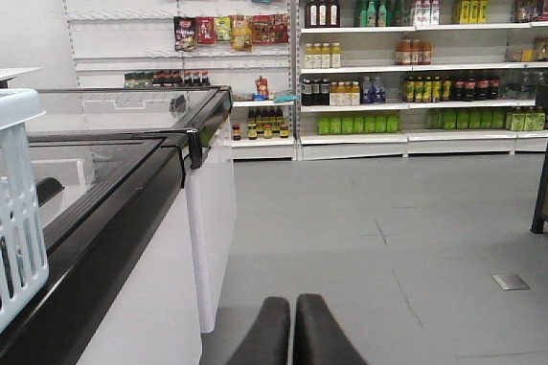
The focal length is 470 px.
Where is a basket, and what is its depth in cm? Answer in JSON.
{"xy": [24, 268], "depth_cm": 34.7}
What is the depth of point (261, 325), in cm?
9.9
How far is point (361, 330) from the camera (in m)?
1.75
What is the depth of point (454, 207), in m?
2.92
